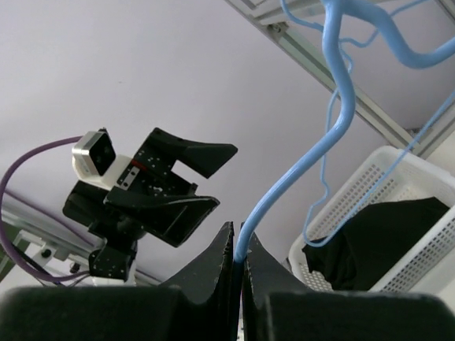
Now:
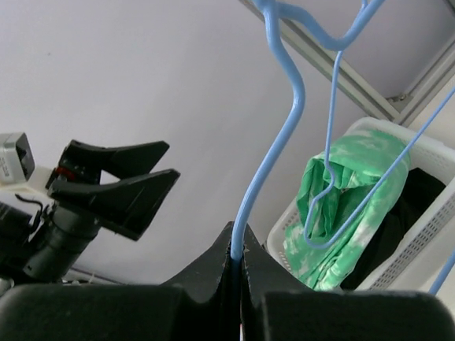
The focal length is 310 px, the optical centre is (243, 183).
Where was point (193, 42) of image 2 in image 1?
[235, 76]
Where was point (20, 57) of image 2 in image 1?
[99, 86]
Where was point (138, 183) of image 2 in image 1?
moved
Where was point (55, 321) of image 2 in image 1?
on the gripper
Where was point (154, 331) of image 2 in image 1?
on the gripper
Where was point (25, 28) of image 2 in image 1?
[106, 64]
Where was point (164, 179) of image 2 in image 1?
moved
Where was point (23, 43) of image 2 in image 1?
[103, 76]
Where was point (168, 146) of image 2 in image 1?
moved
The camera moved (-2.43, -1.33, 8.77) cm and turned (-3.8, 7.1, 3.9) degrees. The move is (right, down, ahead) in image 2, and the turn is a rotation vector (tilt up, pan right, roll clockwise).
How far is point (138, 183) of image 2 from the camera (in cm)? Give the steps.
Match in image 1: it moved, so can't triangulate
Depth ≈ 31.2 cm
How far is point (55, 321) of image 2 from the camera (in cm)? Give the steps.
Match in image 1: it moves with the camera, so can't triangulate
Depth ≈ 3.1 cm
